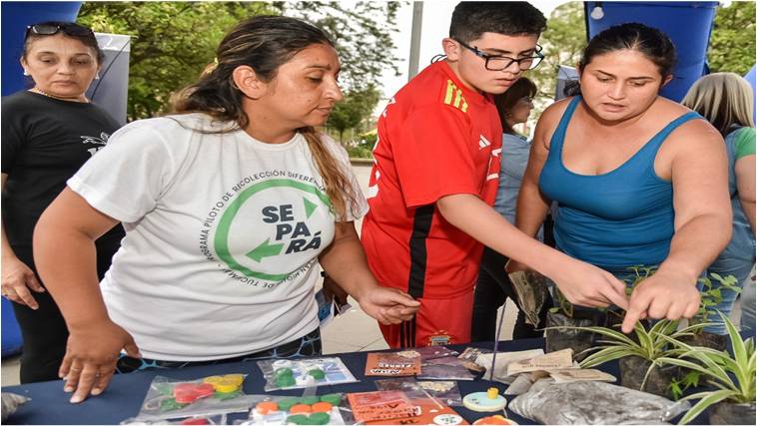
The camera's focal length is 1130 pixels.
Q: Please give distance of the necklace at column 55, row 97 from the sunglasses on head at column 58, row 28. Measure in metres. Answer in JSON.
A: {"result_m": 0.17}
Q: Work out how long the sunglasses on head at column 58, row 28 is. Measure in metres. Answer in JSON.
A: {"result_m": 0.16}
